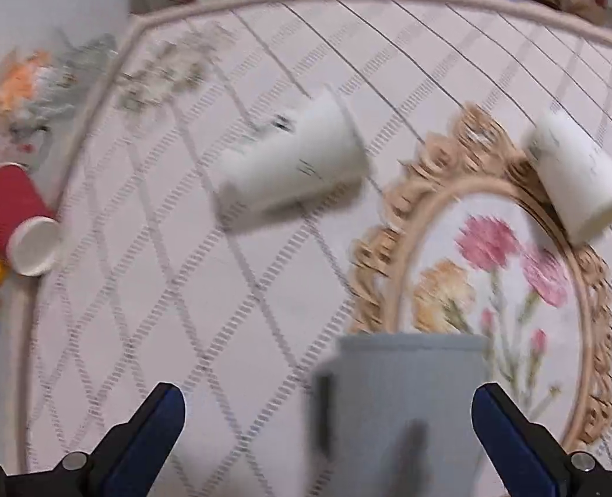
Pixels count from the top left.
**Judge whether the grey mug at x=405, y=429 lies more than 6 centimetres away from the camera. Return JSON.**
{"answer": true}

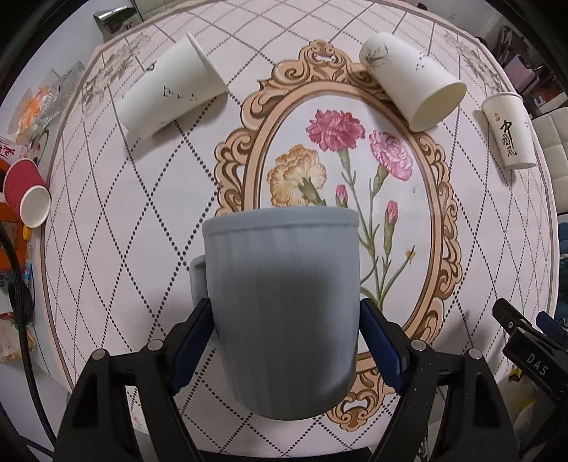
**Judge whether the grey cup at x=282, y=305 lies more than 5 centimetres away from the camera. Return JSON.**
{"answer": true}

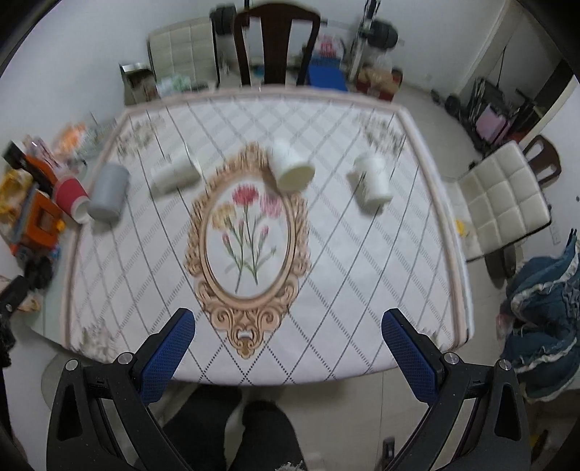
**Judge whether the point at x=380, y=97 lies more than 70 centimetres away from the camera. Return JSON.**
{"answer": true}

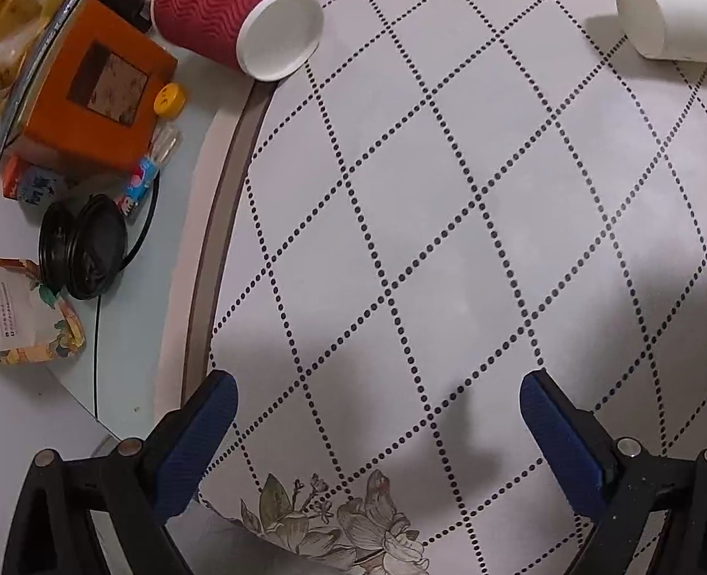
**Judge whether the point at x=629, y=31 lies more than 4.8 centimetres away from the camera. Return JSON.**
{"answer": true}

